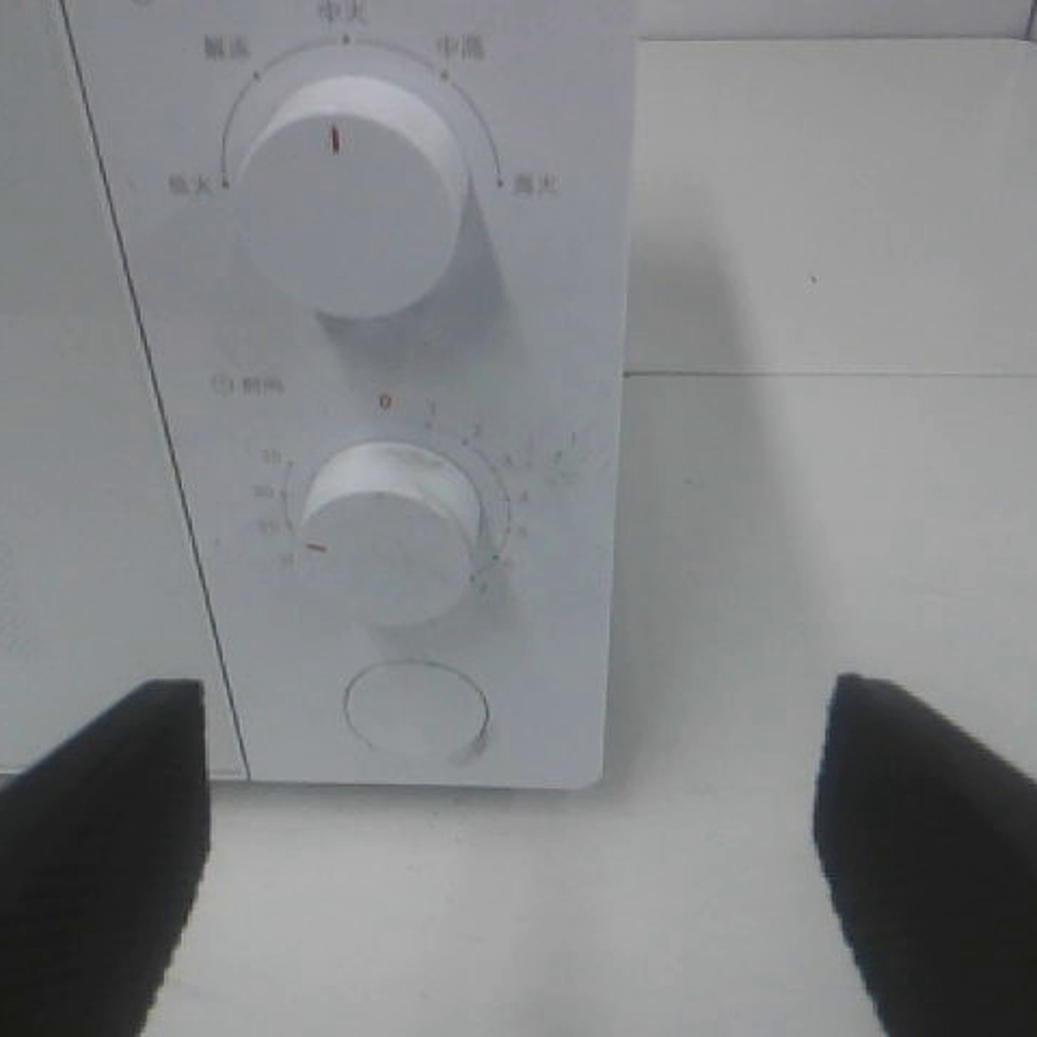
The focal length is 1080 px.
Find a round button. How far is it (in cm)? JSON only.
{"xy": [418, 709], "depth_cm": 26.5}
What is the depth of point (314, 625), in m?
0.251
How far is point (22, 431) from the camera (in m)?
0.225
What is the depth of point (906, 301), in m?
0.551
